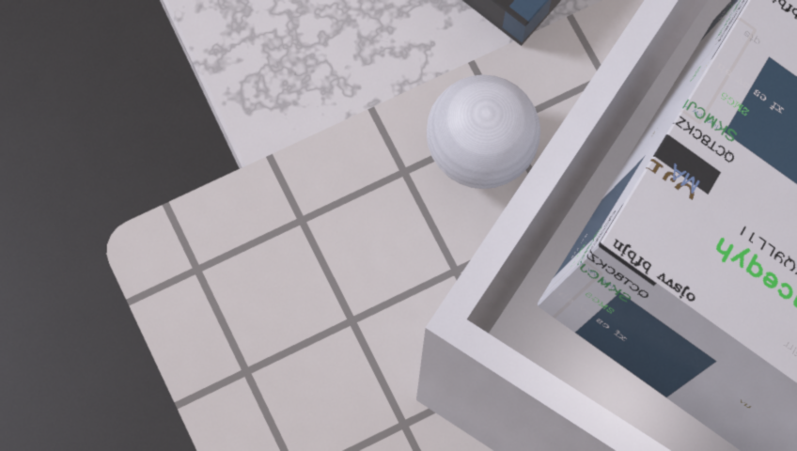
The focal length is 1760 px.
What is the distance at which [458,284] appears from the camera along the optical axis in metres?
0.709

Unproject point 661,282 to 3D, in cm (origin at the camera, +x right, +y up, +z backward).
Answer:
(9.8, -2.1, -65.2)

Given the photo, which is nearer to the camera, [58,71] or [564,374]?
[564,374]

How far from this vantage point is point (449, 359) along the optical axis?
73.0cm

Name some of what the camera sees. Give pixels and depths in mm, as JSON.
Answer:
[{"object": "ball", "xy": [483, 132], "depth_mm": 847}]

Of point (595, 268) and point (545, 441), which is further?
point (545, 441)

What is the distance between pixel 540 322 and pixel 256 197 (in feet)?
0.518

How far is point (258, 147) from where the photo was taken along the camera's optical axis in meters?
0.903

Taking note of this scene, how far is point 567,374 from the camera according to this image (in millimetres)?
869

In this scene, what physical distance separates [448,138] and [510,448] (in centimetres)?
15.2

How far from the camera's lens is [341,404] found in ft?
2.843

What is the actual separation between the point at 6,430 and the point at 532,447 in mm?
1041

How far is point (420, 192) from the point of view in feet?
2.941

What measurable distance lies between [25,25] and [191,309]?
1.036m

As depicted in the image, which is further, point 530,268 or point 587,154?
point 530,268

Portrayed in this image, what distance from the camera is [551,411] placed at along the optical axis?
69.9 cm

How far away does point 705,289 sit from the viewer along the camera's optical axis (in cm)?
65.7

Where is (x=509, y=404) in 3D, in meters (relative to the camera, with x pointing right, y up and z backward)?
(0.047, -0.075, -0.738)
